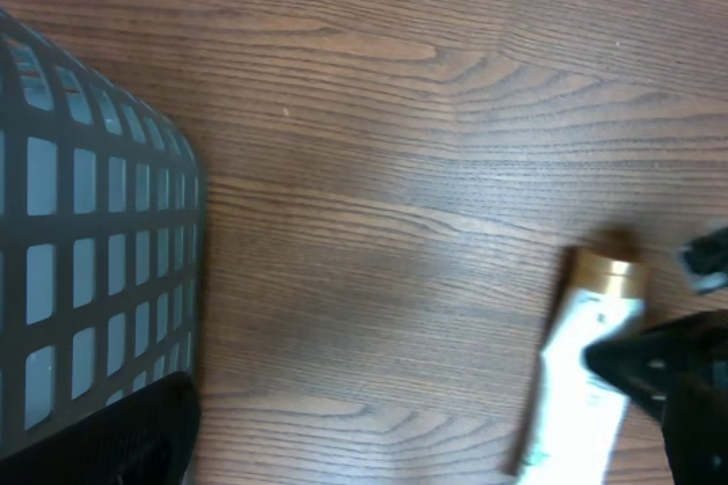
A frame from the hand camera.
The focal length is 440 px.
<question>How far should you strafe to line up with the grey plastic basket at pixel (x=99, y=193) (centimeters)? Count right as positive.</question>
<answer>-13.4</answer>
<question>what's the forward distance to the grey plastic basket at pixel (x=99, y=193) from the fingertips along the gripper's pointing direction
Use centimeters.</question>
<answer>9.9</answer>
<question>Looking at this wrist-camera photo, should the end effector go up or down to be pointed right at the grey plastic basket at pixel (x=99, y=193)?</question>
<answer>up</answer>
